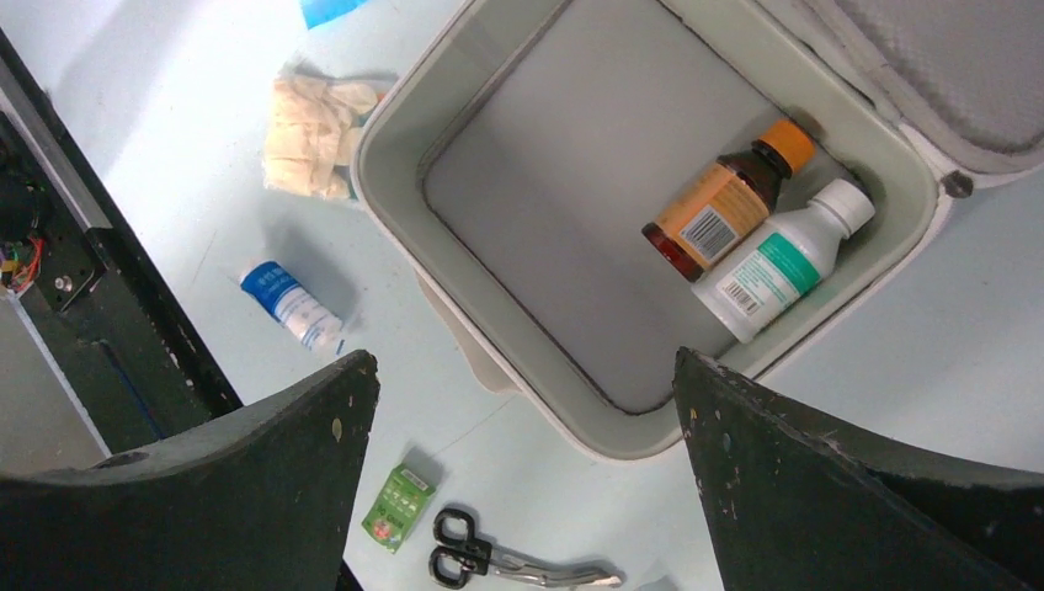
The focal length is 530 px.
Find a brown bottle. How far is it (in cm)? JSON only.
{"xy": [726, 203], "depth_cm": 29.1}
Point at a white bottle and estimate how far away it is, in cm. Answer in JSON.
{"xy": [777, 265], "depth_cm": 28.5}
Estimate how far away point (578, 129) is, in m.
0.357
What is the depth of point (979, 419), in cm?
30.9
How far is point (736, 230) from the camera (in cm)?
29.5
